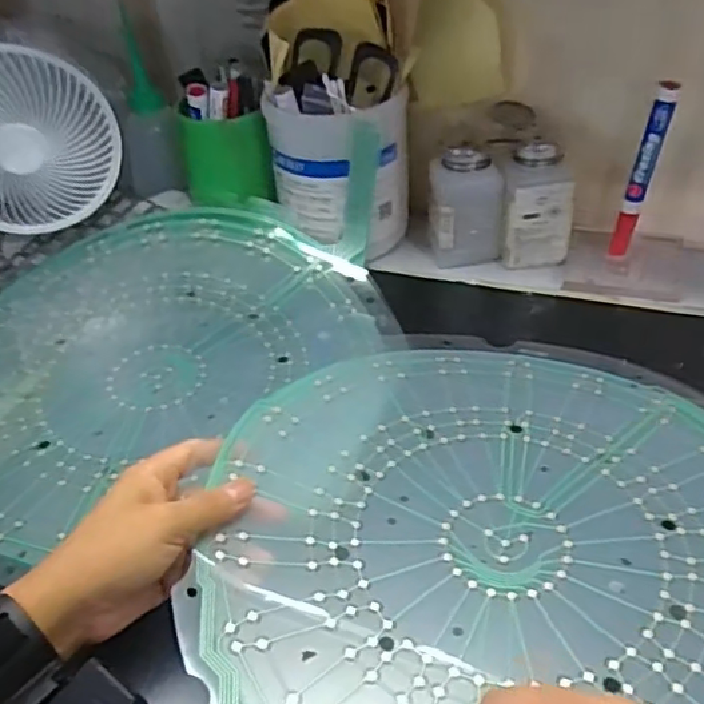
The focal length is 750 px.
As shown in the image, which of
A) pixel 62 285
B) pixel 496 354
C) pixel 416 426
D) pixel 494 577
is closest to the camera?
pixel 494 577

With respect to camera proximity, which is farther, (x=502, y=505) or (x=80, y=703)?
(x=502, y=505)

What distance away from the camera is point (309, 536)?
420mm

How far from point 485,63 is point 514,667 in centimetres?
45.7

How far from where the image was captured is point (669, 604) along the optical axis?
39.0 cm

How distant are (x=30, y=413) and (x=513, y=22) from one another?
465 millimetres

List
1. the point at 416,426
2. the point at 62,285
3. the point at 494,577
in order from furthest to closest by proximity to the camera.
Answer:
the point at 62,285 → the point at 416,426 → the point at 494,577

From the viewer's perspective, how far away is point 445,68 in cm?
62.0

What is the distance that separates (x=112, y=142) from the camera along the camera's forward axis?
0.60 m

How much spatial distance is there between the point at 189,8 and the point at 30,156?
196mm

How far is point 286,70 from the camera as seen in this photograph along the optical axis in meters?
0.58

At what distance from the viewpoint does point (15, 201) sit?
601 mm

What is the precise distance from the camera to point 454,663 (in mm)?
372

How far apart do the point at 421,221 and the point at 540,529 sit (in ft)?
1.11

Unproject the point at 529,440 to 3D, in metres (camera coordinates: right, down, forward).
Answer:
(0.116, 0.058, 0.490)

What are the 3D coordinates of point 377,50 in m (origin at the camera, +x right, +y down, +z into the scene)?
(0.018, -0.219, 0.570)

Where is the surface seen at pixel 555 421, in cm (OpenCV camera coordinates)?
(13.5, 4.7, 50.3)

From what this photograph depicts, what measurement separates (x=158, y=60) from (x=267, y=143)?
14.4 centimetres

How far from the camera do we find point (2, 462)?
48.9 centimetres

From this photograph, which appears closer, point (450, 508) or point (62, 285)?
point (450, 508)

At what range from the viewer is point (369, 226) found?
2.054 feet

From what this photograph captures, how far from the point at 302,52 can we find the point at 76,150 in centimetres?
19.2
